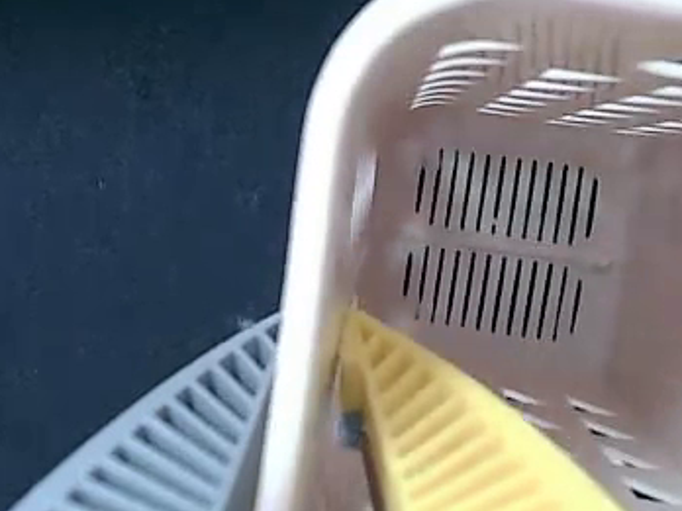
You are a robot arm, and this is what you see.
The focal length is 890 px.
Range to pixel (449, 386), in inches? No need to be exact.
5 inches

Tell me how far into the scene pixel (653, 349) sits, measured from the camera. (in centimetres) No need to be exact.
22 centimetres

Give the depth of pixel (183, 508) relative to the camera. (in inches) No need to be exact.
4 inches

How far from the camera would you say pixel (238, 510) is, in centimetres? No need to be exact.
10 centimetres

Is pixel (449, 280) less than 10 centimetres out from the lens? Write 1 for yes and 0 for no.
0

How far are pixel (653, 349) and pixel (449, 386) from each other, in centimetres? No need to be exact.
12 centimetres

